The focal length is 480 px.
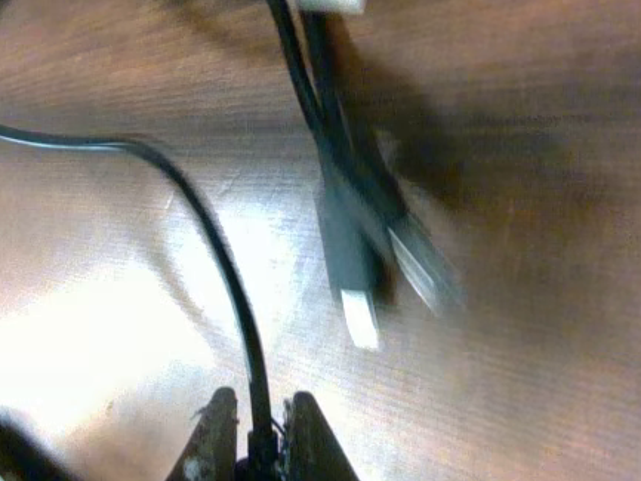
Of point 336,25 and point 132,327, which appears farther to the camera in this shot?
point 132,327

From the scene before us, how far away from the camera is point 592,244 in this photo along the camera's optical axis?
0.081m

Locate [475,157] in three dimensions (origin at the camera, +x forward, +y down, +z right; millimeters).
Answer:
(87, -15, 27)

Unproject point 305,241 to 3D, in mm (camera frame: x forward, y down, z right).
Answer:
(116, 0, -4)

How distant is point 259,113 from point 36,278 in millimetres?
181

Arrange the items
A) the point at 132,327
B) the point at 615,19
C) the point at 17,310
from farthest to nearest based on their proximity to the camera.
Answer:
the point at 17,310, the point at 132,327, the point at 615,19

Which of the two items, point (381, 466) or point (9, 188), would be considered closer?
point (381, 466)

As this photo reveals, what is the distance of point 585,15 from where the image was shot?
0.234 feet

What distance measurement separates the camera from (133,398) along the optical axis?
205mm

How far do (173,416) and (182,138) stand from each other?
0.381ft

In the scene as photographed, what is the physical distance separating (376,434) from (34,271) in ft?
0.627

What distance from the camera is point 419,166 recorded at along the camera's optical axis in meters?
0.093

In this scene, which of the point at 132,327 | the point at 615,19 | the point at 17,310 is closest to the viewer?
the point at 615,19

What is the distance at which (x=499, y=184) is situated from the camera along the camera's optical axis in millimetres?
86

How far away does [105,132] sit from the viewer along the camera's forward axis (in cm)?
15.2

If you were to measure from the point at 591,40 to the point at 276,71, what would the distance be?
59 millimetres

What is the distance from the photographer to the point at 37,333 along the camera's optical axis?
25.5cm

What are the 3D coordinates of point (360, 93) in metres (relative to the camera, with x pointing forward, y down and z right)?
(0.095, -0.029, 0.008)

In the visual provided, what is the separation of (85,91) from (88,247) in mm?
65

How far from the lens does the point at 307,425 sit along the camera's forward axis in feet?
0.249

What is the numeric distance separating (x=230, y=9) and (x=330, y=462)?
0.095 metres

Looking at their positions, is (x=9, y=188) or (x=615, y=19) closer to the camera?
(x=615, y=19)

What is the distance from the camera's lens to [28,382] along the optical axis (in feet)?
0.970
